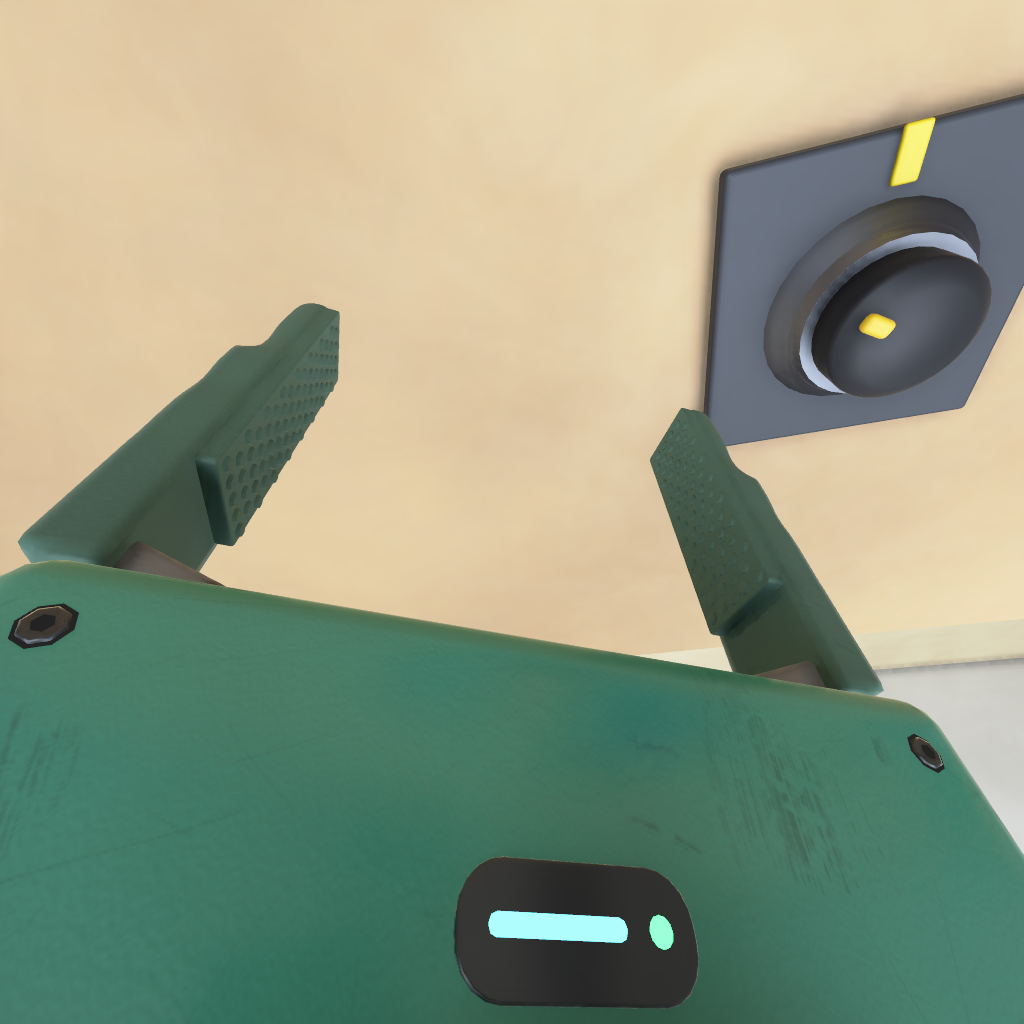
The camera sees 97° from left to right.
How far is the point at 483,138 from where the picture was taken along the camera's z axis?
14.7 cm

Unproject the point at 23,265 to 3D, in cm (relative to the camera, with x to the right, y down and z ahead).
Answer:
(-19.0, -9.6, 17.6)

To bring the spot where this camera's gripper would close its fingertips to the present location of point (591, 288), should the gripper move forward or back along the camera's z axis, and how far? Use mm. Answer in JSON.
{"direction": "forward", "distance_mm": 36}

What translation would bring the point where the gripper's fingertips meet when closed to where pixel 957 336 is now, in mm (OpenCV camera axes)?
(146, -21, 7)

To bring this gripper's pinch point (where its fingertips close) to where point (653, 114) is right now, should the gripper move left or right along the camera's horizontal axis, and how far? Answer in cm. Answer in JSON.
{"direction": "right", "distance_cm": 4.4}

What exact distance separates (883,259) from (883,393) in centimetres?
4.5

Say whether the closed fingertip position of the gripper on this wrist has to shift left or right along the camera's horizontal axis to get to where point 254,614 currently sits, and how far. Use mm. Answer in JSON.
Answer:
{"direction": "left", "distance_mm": 25}

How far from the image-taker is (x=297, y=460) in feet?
0.773

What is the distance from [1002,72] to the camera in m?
0.135

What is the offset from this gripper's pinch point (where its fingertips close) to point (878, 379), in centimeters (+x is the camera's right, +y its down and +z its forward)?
(12.8, -1.0, 1.7)

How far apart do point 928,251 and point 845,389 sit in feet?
0.147

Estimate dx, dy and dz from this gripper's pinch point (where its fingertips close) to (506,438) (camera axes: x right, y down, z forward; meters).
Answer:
(-0.003, 0.000, 0.082)

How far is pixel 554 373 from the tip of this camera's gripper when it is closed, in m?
0.067

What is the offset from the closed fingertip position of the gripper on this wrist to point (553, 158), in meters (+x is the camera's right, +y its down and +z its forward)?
(0.014, -0.081, 0.009)

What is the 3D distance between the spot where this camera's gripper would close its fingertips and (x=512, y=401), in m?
0.070

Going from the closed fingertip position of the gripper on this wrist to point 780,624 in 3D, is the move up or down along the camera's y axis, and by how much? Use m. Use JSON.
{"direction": "down", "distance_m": 0.060}

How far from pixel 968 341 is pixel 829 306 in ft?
0.143

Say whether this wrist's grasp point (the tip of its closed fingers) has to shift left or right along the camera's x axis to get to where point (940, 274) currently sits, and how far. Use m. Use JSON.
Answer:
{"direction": "right", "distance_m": 0.131}

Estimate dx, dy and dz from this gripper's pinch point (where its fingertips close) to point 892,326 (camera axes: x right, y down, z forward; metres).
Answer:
(0.121, -0.022, 0.002)

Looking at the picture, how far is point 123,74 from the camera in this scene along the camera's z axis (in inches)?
5.48
